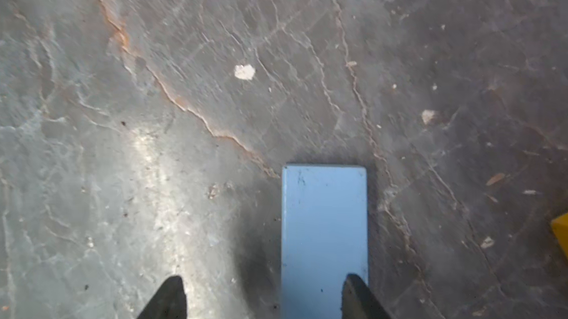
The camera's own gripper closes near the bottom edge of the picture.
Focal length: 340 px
**With depth held fixed, what translation aligns the gripper with the light blue block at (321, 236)? No need to be exact.**
Right by 18 mm / up by 3 mm

**How far does the hand need to go straight ahead to be even with the light blue block? No need to be exact.**
Approximately 21 mm

